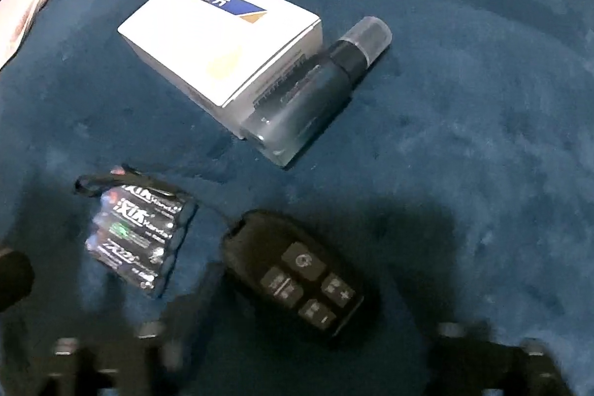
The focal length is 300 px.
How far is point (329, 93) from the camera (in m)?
0.128
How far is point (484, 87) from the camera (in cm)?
13.5
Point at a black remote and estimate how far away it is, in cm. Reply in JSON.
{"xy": [282, 267], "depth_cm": 11.1}
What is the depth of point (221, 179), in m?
0.139
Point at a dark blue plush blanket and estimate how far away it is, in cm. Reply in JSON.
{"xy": [507, 172], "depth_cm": 12.0}
